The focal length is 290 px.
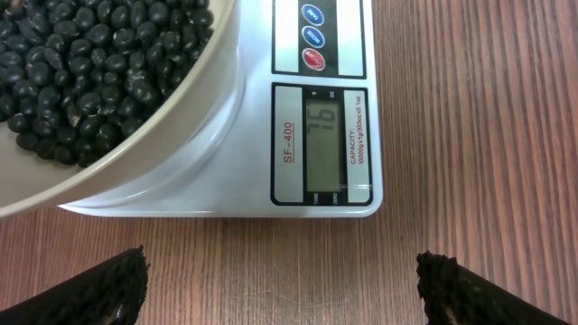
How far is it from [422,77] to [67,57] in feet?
0.653

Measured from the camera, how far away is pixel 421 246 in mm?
172

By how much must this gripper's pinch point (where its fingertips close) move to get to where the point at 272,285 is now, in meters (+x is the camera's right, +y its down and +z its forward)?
(-0.009, 0.036, 0.071)

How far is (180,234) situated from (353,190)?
10.3 centimetres

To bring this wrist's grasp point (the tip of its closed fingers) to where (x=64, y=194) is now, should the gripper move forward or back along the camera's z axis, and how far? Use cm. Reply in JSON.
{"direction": "back", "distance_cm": 2.1}

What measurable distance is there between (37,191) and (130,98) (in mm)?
54

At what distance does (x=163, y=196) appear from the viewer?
0.485ft

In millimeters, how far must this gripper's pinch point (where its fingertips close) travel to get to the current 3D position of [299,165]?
71

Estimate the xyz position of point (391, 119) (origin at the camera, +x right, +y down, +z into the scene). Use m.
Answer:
(0.064, -0.028, 0.184)

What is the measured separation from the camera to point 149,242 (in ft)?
0.557

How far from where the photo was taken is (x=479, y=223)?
0.175 metres

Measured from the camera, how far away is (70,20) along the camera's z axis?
0.468 ft

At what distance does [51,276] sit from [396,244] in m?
0.199

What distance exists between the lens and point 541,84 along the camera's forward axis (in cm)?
19.0

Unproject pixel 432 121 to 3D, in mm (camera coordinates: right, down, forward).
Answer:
(90, -27, 185)

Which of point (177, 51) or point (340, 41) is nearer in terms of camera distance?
point (177, 51)

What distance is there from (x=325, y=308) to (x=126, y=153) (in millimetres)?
138

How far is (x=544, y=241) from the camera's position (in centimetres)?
17.3

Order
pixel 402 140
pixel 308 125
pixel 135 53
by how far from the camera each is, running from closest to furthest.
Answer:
pixel 135 53, pixel 308 125, pixel 402 140

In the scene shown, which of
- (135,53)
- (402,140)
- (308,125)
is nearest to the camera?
(135,53)

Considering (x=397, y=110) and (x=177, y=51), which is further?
(x=397, y=110)

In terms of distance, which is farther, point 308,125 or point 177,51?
point 308,125

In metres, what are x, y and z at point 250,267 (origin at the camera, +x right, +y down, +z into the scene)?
(-0.022, 0.060, 0.168)

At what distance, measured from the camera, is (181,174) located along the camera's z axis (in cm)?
14.5

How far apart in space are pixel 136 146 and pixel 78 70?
0.090 meters

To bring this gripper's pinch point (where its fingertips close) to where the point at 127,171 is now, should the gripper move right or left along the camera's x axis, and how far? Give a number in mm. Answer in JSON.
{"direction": "left", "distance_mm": 46}

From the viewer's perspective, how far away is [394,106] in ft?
0.610
